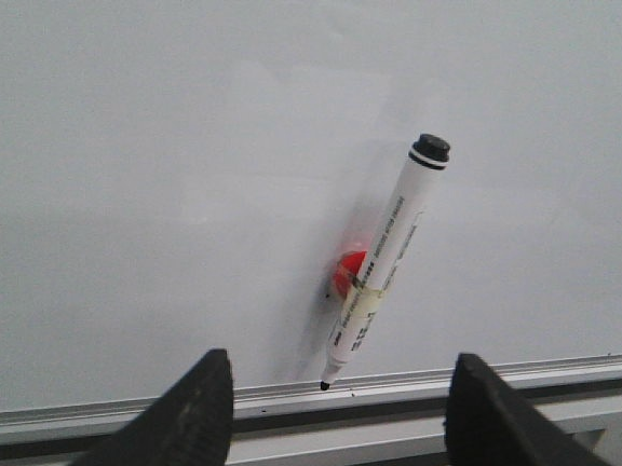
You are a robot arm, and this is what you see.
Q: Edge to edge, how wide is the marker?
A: 1.4 centimetres
